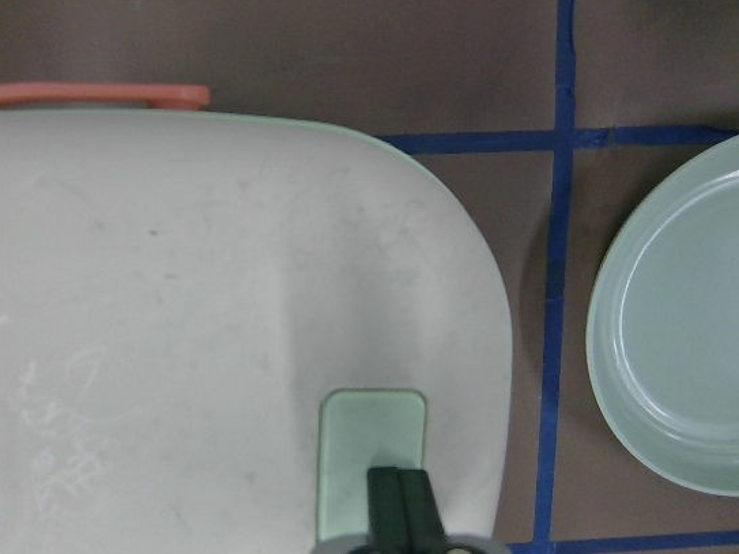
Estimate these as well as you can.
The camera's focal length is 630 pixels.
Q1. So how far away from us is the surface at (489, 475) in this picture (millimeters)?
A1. 165

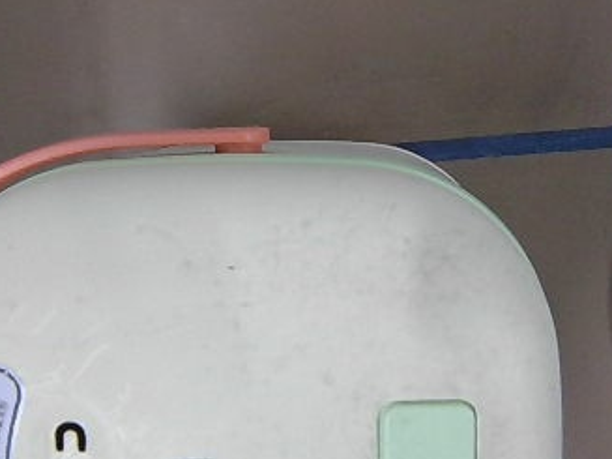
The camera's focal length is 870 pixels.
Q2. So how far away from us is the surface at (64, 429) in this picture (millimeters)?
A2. 240

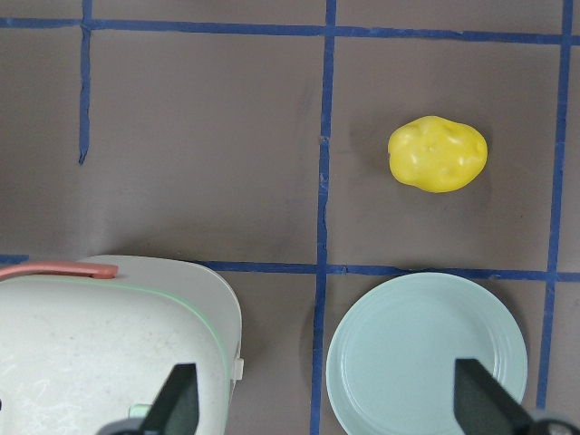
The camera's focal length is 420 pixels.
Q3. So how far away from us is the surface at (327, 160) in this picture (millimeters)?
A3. 424

